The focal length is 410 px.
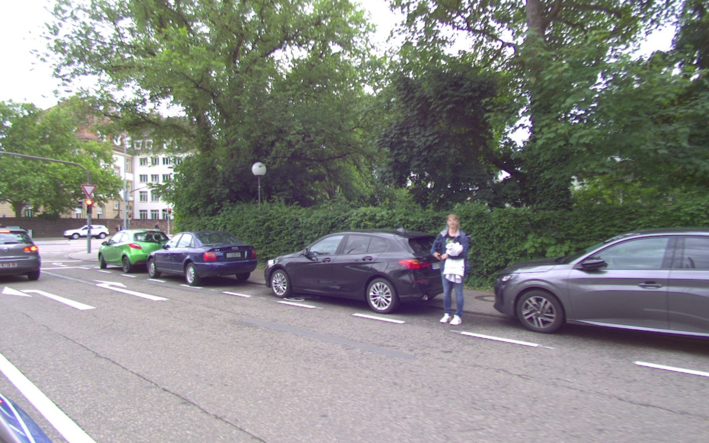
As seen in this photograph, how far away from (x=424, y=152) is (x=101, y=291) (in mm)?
8543

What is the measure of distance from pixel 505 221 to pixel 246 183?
1160 centimetres

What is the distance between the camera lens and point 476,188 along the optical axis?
434 inches

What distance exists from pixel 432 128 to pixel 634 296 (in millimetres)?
6880

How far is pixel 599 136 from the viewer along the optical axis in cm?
682

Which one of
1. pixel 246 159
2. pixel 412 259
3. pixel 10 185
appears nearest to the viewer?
pixel 412 259

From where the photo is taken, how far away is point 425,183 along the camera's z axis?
38.6 ft

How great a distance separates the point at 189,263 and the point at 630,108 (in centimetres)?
1022

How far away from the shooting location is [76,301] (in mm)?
8016

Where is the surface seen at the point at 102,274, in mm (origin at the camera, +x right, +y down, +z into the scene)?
(-8492, 1746, 13523)

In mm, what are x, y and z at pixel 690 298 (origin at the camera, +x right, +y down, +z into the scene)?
(3889, 861, 4844)

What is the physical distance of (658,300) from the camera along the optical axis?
4.99m

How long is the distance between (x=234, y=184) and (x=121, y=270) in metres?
5.64

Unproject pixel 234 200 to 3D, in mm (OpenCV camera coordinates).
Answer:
(-5165, -868, 17381)

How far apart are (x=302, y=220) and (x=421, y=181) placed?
401 cm

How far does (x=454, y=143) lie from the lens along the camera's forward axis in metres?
10.5

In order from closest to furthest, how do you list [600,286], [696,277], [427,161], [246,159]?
1. [696,277]
2. [600,286]
3. [427,161]
4. [246,159]

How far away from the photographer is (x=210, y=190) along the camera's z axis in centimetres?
1648

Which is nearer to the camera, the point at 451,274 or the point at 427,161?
the point at 451,274

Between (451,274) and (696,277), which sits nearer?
(696,277)

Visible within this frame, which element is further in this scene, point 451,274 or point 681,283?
point 451,274

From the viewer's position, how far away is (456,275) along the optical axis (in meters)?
6.21

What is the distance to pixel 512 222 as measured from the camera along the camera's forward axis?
8.92 metres
